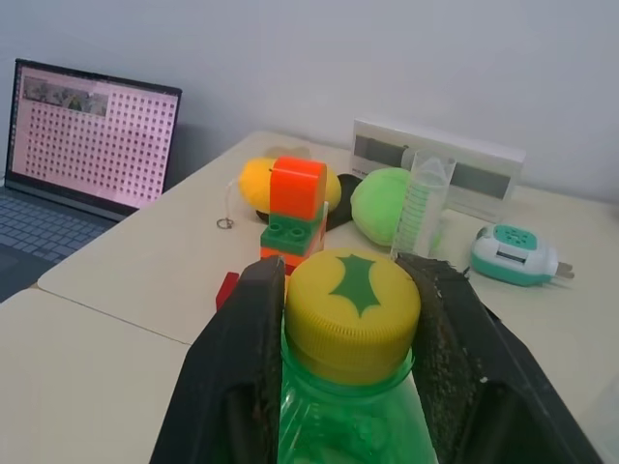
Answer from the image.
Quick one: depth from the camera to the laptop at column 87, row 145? 746 mm.
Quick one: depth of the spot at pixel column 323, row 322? 77 mm.
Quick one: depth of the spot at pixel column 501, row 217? 441 mm.
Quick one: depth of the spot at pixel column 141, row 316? 303 mm.
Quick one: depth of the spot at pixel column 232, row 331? 66 mm.
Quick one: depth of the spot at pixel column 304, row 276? 88 mm.
